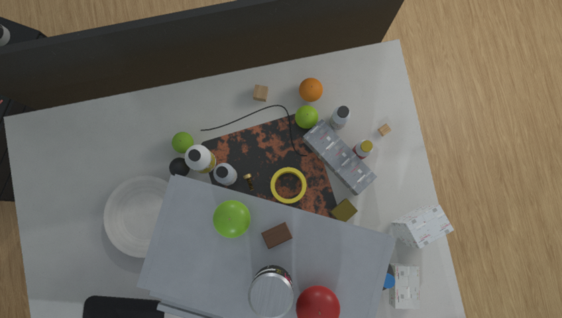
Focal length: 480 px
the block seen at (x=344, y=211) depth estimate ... 1.30 meters.
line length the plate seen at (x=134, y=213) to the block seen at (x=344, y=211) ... 0.58 meters.
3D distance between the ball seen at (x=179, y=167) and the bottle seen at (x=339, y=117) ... 0.45 meters.
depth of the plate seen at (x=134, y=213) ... 1.35 meters.
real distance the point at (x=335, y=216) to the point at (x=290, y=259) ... 0.51 meters.
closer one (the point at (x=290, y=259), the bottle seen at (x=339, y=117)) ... The point at (x=290, y=259).
